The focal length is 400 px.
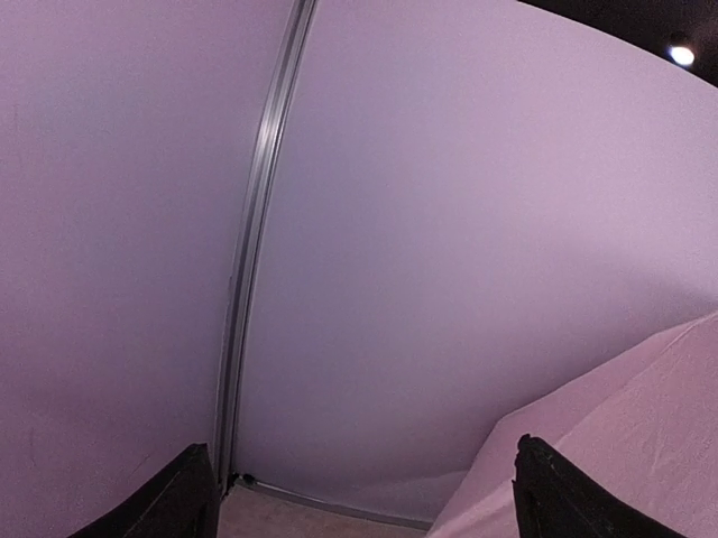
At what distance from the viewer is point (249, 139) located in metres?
0.53

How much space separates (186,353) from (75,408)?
211mm

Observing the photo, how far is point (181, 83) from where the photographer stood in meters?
0.33

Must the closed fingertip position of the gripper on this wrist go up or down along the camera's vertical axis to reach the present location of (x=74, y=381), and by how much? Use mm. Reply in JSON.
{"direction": "down", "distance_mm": 44}

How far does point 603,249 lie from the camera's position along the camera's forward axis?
541 mm

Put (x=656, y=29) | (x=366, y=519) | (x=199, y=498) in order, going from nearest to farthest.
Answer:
1. (x=199, y=498)
2. (x=366, y=519)
3. (x=656, y=29)

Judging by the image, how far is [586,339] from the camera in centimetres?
56.3

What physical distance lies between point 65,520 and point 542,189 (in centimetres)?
71.3

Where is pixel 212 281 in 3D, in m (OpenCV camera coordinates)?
(-0.202, 0.017, 0.519)

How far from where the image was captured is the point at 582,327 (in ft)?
1.84

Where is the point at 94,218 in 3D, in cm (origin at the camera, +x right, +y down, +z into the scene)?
(-21.1, -4.1, 26.5)

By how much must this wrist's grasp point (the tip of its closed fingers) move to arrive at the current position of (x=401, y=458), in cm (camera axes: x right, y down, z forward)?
(6.9, 27.3, 53.1)

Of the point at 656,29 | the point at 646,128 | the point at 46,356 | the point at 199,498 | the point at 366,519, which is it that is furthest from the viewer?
the point at 656,29

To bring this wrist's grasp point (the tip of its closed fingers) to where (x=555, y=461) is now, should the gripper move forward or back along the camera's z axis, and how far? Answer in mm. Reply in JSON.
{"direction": "back", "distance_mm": 18}

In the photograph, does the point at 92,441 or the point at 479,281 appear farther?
the point at 479,281

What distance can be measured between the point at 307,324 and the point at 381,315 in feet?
0.38

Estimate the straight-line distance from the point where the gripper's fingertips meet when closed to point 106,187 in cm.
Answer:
29.4

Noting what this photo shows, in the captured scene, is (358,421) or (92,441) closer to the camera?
(92,441)

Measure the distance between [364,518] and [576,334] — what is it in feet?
1.57

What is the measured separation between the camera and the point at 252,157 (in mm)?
554

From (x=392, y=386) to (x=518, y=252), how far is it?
0.931 feet

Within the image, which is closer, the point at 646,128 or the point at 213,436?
the point at 646,128

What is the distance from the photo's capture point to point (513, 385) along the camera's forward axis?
0.59m

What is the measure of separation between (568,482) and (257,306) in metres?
0.58

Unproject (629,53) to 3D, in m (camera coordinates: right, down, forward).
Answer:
(0.451, -0.362, 0.485)

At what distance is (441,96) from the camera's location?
536 millimetres

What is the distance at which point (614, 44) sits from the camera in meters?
0.49
